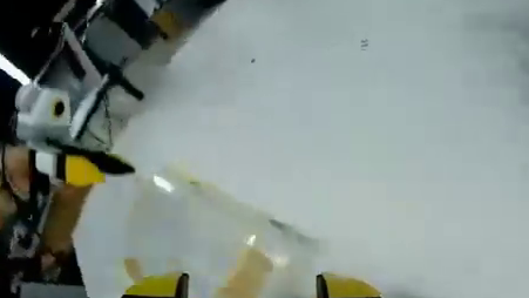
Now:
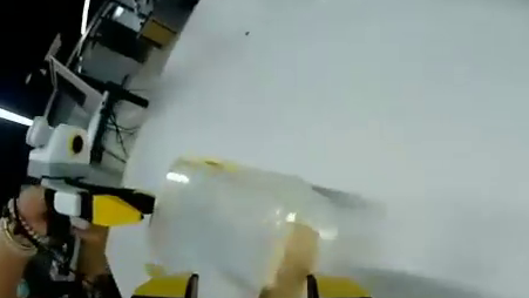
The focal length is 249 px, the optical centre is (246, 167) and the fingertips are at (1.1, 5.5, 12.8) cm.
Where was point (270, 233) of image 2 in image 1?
[233, 251]
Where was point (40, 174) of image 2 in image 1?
[26, 136]
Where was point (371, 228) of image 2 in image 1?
[315, 262]
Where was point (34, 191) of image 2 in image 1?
[20, 151]
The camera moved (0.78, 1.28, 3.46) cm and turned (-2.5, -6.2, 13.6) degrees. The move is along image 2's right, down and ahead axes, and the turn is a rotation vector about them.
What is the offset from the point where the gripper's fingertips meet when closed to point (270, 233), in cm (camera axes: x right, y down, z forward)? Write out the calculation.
In image 1: (233, 251)
Lens distortion: small
Corrected for the turn = (233, 251) rotated by (2.5, 6.2, -13.6) degrees = (278, 237)
Disparity in x = 278 - 270 = 8 px, too small to triangulate
Depth by eye ~ 12.9 cm
Right of the camera = (x - centre x) * depth / focal length = (270 - 246) * 12.9 / 249 = 1.2 cm
Down from the camera = (y - centre y) * depth / focal length = (233 - 167) * 12.9 / 249 = 3.4 cm
From the fingertips = (right, down, depth) - fingertips = (1.2, 3.4, 12.9) - (1.1, 5.5, 12.8) = (0.1, -2.1, 0.1) cm
Between the fingers? no
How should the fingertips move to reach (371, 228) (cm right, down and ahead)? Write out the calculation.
In image 1: (315, 262)
Lens distortion: too large to triangulate
Depth by eye ~ 15.5 cm
Right of the camera ~ 8.8 cm
Down from the camera ~ 4.3 cm
From the fingertips = (right, down, depth) - fingertips = (8.8, 4.3, 15.5) - (1.1, 5.5, 12.8) = (7.7, -1.2, 2.7) cm
Between the fingers? no
